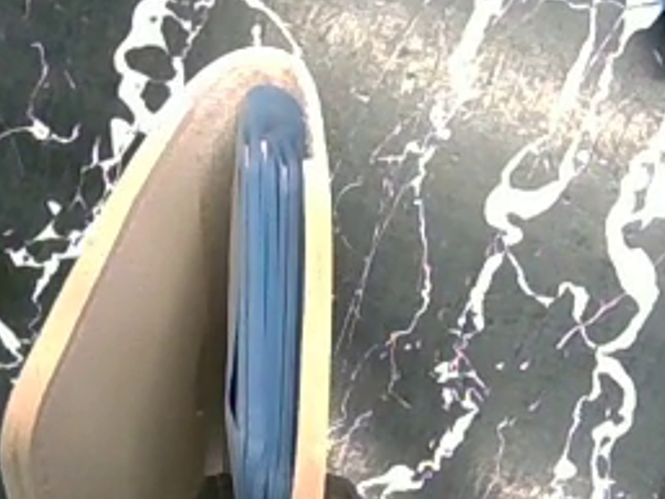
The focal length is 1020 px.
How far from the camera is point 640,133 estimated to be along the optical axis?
34.0 centimetres

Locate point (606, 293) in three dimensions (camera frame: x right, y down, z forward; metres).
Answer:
(0.091, 0.015, 0.343)

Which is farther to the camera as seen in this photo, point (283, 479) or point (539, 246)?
point (539, 246)

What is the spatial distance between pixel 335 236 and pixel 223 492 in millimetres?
215

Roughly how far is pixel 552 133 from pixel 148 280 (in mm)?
231

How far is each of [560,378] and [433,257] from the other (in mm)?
60

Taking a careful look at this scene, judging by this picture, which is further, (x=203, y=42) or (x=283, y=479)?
(x=203, y=42)

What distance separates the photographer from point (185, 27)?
339 mm

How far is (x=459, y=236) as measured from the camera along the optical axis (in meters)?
0.343

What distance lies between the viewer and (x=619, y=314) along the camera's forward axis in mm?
344

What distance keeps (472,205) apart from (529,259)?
26 mm

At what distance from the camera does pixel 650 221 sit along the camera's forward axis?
13.46 inches

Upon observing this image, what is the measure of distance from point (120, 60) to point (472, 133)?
0.118 metres

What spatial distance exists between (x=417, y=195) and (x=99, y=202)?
0.349 ft

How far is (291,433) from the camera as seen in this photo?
11.5cm

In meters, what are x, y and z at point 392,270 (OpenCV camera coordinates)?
(0.020, 0.008, 0.344)

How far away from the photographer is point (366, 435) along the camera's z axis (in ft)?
1.139

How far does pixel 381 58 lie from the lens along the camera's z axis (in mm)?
339

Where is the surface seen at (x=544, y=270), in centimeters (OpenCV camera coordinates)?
(7.1, 0.8, 34.3)

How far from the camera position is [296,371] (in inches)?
4.67
